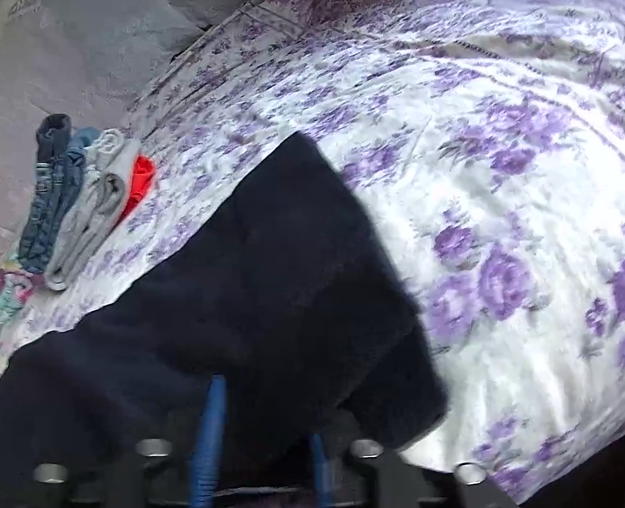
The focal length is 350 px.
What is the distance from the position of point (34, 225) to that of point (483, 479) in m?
0.58

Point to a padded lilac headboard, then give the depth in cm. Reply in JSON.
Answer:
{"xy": [31, 50], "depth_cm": 60.4}

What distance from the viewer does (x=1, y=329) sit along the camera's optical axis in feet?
1.94

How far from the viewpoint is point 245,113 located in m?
0.44

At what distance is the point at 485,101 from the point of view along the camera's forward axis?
0.552ft

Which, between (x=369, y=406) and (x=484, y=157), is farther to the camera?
(x=484, y=157)

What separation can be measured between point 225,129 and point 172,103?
0.39m

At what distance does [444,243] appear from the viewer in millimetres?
126

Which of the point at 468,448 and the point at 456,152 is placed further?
the point at 456,152

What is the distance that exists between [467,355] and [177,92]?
2.717 ft

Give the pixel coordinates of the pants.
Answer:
(259, 277)

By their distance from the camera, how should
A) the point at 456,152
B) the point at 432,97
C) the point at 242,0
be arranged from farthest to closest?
1. the point at 242,0
2. the point at 432,97
3. the point at 456,152

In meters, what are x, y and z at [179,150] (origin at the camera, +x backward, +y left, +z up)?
(-0.510, 0.205, 0.169)

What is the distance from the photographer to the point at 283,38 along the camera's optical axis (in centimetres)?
64.9

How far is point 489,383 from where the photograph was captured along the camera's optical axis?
8.9 cm

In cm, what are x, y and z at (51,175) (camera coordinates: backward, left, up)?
(-38.7, 36.6, 12.6)

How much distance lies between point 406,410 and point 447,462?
2.2 cm

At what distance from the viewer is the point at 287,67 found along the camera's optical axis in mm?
501

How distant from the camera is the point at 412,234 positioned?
0.14 meters
